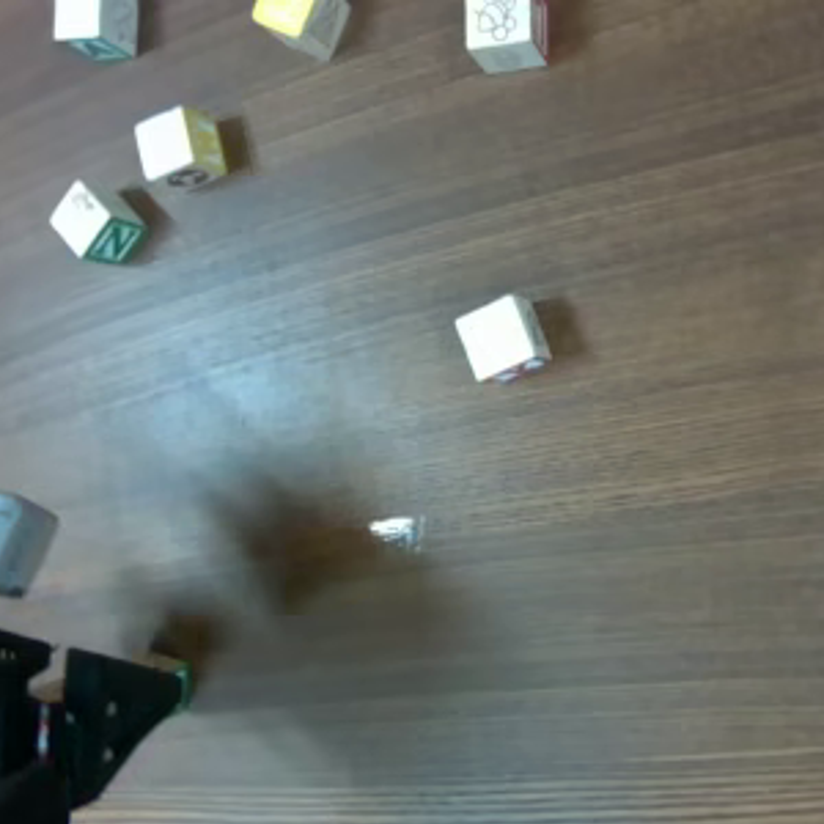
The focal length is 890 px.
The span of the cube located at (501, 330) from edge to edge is 4 centimetres.
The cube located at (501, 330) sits 40 centimetres from the camera.
